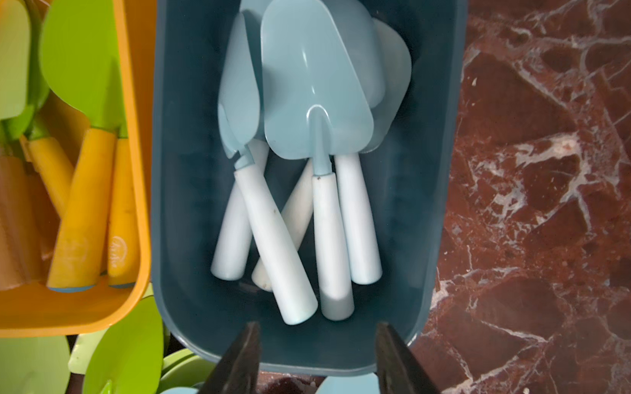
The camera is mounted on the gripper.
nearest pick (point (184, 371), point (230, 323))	point (230, 323)
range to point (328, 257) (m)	0.185
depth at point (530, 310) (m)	0.220
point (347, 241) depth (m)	0.191
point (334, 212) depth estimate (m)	0.181
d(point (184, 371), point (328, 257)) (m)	0.151
